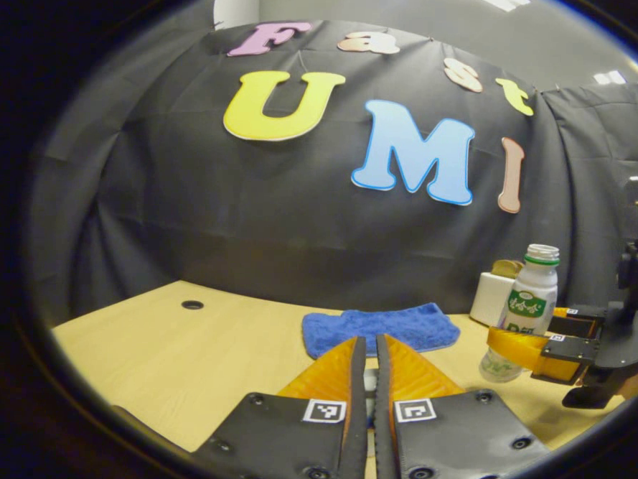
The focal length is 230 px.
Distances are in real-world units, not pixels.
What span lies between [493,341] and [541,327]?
5.8 cm

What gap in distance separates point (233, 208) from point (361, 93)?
52.6 centimetres

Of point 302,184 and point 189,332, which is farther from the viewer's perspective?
point 302,184

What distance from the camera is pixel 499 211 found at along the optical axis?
1.902ft

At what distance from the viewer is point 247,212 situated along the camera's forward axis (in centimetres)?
57.3

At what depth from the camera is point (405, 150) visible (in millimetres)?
563

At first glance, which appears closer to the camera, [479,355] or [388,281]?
[479,355]

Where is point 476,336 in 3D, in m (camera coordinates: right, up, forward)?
(0.368, -0.279, 0.424)

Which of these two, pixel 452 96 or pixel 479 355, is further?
pixel 452 96

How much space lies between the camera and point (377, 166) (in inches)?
22.12

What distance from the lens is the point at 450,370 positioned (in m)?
0.30

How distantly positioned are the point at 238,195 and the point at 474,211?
66.7cm

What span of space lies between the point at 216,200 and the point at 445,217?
24.63 inches

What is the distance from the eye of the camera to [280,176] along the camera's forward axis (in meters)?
0.56

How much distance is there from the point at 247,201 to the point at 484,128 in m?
0.83

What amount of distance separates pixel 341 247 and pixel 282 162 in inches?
11.35

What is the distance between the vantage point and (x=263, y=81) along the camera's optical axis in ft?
1.81

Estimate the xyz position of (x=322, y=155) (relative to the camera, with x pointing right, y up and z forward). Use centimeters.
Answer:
(0.1, 24.3, 56.2)

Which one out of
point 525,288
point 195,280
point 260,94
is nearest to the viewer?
point 525,288

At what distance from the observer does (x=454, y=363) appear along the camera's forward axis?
0.32 meters

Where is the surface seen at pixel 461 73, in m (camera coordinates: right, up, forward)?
(0.528, 0.800, 0.573)

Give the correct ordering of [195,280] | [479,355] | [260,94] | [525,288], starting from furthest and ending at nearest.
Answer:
[195,280] > [260,94] > [479,355] > [525,288]

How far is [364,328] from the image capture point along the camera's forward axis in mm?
450
